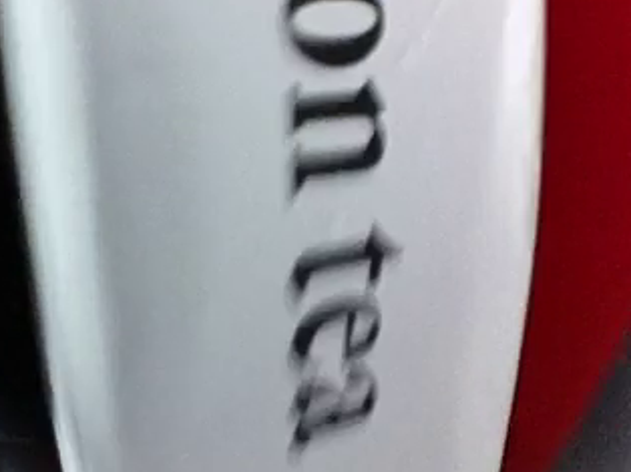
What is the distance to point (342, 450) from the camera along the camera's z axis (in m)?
0.066

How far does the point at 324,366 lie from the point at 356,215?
0.014 meters

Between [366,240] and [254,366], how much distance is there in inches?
0.57

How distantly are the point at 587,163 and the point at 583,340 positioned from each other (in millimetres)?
29

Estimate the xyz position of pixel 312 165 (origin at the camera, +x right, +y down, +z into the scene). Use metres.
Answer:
(0.000, -0.006, 0.055)

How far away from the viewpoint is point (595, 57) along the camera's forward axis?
91 millimetres

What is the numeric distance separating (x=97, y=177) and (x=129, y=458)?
0.026 meters

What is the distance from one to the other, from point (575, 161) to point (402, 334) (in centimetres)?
4.9

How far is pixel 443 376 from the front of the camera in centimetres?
6.7

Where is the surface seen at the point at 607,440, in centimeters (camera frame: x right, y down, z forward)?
(5.2, 3.5, 11.1)

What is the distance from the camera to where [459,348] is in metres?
0.067

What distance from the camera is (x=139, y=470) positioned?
0.190 ft

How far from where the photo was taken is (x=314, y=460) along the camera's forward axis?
0.065 m

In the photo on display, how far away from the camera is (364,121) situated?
55mm

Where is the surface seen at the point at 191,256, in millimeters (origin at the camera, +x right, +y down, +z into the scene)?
(-10, 2, 53)

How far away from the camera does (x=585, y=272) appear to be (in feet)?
0.337

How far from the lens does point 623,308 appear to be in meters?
0.102
